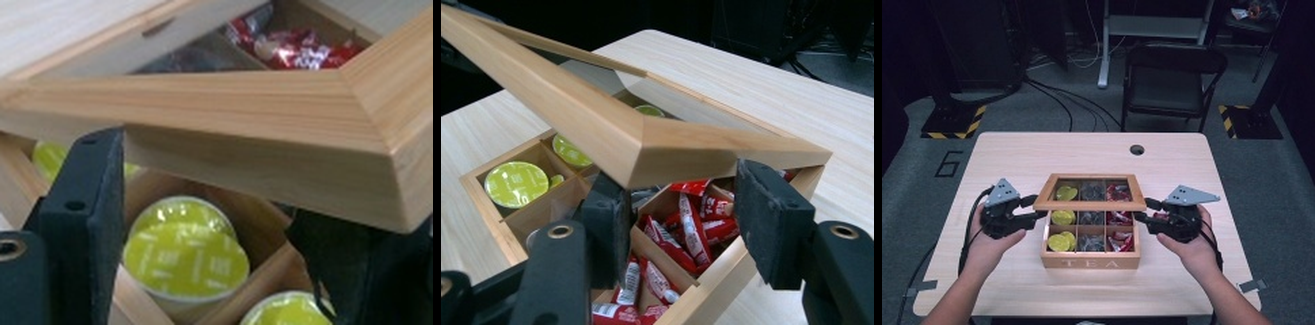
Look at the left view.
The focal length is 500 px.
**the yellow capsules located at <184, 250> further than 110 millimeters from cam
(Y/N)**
Y

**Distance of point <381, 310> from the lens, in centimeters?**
about 8.1 centimeters

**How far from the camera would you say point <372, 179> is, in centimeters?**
about 7.3 centimeters

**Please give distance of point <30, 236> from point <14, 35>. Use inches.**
about 14.6 inches

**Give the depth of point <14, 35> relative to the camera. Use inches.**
about 15.5 inches

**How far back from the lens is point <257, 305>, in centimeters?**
about 21.5 centimeters

